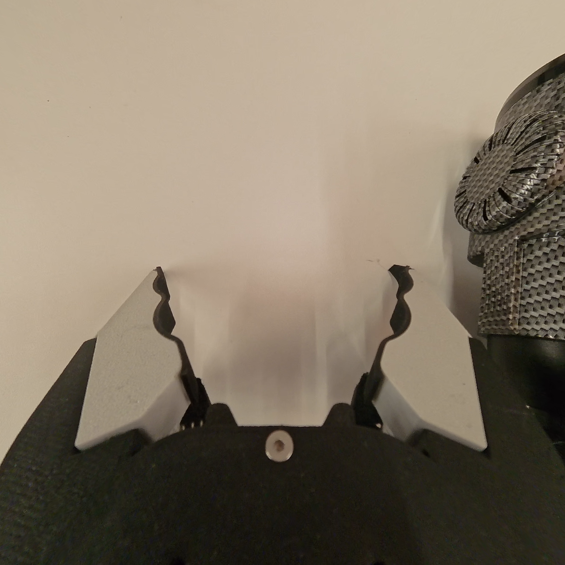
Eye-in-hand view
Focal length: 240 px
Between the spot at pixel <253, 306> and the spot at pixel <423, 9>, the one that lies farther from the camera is the spot at pixel <423, 9>.
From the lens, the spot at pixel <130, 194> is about 153 mm away.
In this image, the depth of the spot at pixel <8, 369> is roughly 135 mm.
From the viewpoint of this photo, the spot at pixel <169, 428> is 66 mm away.
